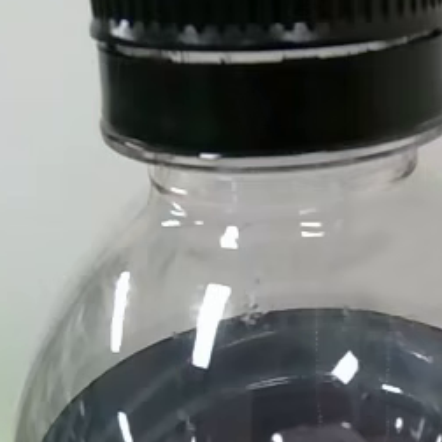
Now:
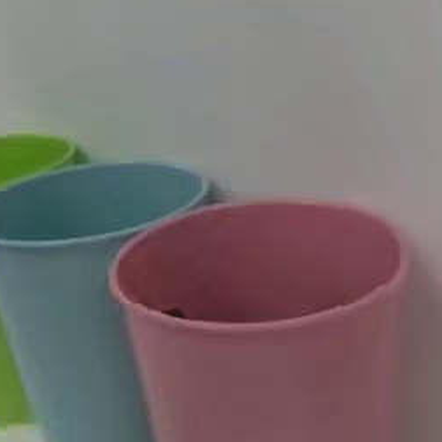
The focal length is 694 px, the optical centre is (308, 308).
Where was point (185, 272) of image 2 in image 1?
out of view
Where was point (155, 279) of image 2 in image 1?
out of view
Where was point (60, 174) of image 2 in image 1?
out of view
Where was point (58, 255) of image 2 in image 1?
out of view
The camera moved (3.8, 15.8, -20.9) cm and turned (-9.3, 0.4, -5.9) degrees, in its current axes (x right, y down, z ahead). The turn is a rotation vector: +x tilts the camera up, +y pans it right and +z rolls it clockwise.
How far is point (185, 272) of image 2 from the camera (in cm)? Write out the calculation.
Same point in image 1: out of view, so can't triangulate
Depth by eye: about 44.6 cm
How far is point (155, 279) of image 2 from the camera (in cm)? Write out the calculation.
Same point in image 1: out of view, so can't triangulate
Depth by eye: about 42.5 cm
